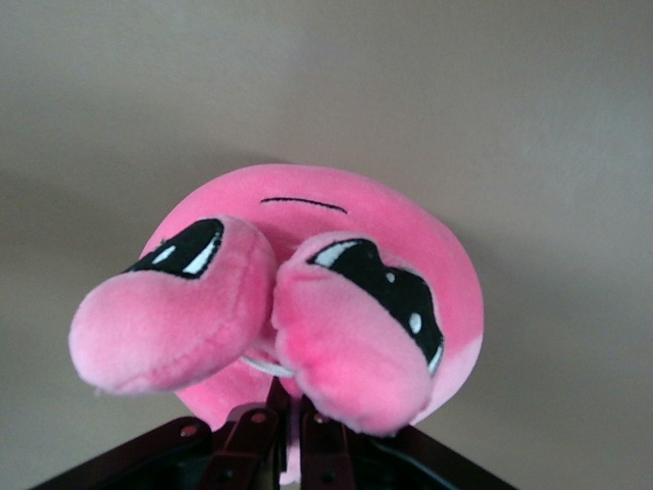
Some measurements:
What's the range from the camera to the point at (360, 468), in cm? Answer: 10.7cm
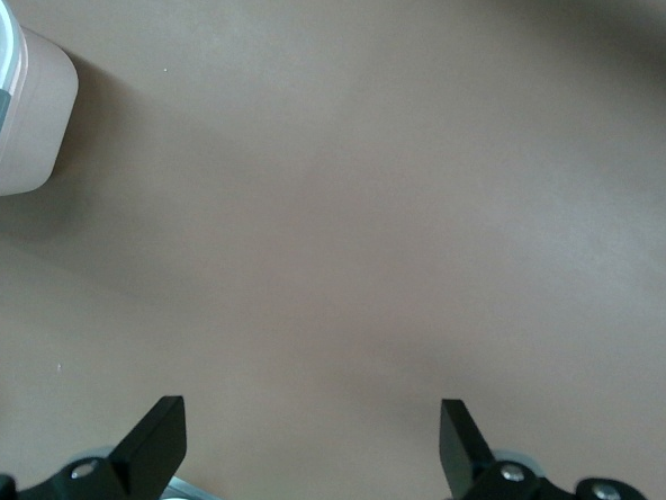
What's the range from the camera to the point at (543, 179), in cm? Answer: 57.4cm
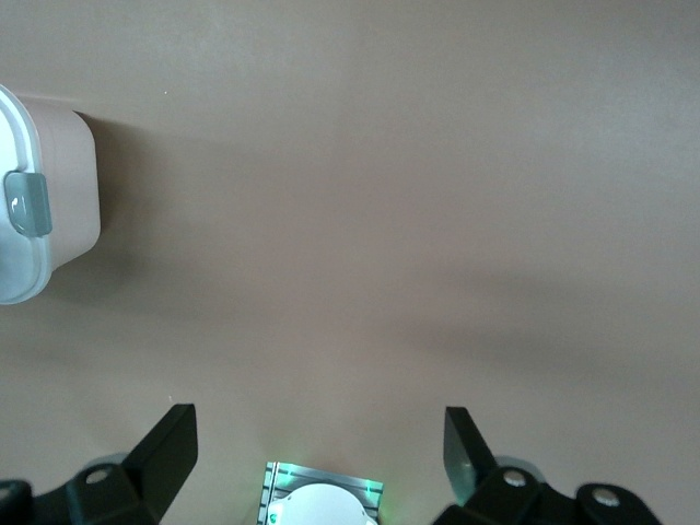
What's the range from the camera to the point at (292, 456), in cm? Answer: 68.4cm
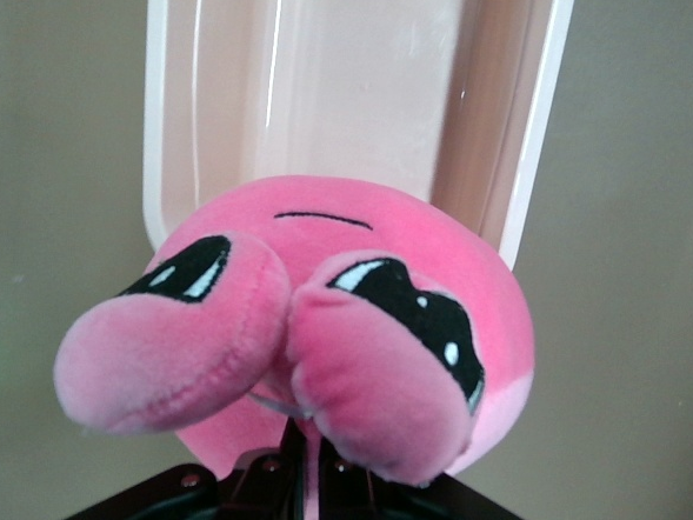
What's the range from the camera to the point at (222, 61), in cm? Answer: 34.3cm
